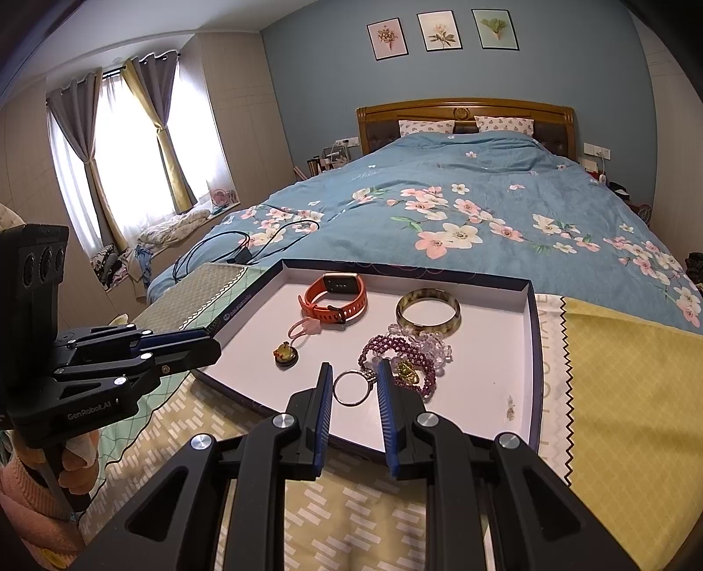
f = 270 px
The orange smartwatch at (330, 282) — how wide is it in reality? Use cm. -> ~6.8 cm
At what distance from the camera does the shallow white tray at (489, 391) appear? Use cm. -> ~17.5 cm
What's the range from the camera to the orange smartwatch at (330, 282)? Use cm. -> ~30.0 cm
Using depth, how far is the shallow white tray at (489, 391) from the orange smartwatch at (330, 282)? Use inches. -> ~7.8 in
